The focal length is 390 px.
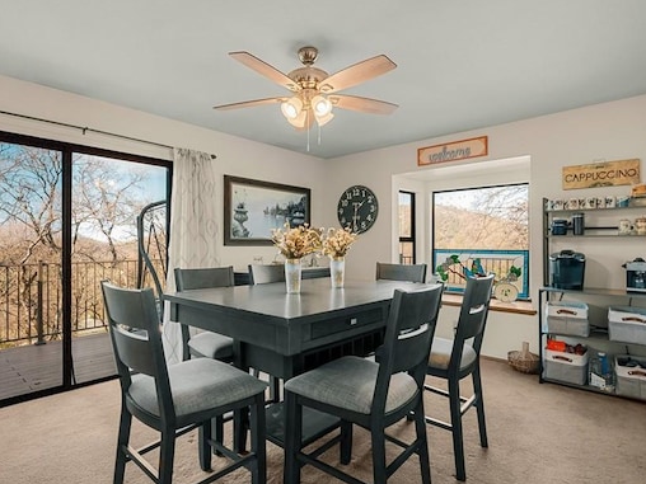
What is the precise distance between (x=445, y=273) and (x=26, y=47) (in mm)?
4603

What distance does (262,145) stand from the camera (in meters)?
4.65

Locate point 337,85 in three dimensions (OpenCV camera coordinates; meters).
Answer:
(0.08, -0.89, 2.25)

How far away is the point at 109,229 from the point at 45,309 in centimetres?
119

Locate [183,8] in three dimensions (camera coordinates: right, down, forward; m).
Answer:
(-0.73, -1.22, 2.02)

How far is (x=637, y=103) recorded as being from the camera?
3.36 m

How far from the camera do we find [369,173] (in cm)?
503

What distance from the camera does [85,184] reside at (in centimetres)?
399

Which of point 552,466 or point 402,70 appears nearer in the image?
point 552,466

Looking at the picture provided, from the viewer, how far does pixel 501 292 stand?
14.0 feet

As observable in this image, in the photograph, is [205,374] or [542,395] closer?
[205,374]

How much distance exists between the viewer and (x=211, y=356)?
2287 mm

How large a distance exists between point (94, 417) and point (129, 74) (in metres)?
2.43

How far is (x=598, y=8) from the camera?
6.88ft

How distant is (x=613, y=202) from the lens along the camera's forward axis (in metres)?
3.38

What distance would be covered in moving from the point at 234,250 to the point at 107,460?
99.7 inches

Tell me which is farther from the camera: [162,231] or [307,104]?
[162,231]

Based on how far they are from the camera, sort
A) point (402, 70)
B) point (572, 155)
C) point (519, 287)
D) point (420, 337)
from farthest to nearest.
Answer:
point (519, 287) → point (572, 155) → point (402, 70) → point (420, 337)

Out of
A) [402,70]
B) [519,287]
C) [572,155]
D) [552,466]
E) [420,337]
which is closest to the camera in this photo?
[420,337]

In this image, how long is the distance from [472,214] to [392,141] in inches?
55.5

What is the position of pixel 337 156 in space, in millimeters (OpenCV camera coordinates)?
(187, -1158, 5353)

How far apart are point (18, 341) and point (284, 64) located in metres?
4.18

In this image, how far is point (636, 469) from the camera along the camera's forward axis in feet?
6.88
